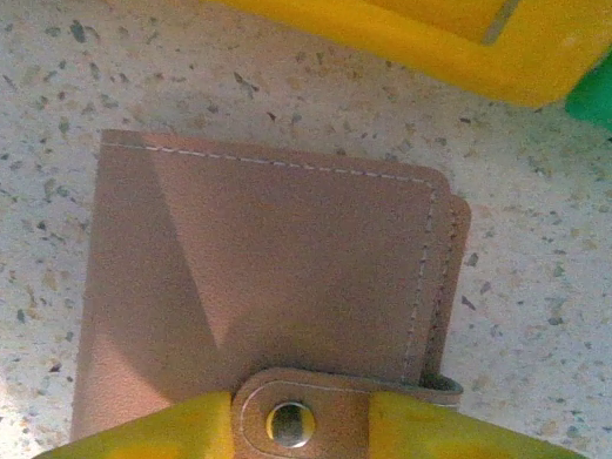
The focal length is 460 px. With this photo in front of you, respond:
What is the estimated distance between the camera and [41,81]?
106mm

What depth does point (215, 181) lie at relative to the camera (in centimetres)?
8.6

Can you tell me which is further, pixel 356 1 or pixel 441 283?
pixel 441 283

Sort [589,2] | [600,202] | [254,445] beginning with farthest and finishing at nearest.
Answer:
[600,202], [254,445], [589,2]

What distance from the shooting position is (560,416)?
0.357 ft

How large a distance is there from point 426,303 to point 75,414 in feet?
0.24

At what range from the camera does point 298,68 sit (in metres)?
0.10

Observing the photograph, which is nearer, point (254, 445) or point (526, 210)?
point (254, 445)

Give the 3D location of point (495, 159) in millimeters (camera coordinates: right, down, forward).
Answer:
(43, -16, 105)

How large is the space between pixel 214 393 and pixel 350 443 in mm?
28

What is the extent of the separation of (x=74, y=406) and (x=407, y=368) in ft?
0.22

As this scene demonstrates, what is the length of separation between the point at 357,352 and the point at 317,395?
1.1 cm

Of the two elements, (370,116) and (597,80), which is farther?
(370,116)

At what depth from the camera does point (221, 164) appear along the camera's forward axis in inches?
3.40

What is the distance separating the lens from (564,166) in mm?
105

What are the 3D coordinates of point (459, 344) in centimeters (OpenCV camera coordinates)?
(3.6, 2.7, 10.8)

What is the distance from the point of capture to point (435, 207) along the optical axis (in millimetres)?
88

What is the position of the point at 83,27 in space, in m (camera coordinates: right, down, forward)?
(-0.051, -0.046, 0.105)

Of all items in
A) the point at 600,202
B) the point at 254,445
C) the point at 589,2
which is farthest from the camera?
the point at 600,202

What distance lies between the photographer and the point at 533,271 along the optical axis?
10.7cm

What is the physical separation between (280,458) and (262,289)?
3.3cm

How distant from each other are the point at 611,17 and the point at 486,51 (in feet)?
0.05

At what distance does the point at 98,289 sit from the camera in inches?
3.47
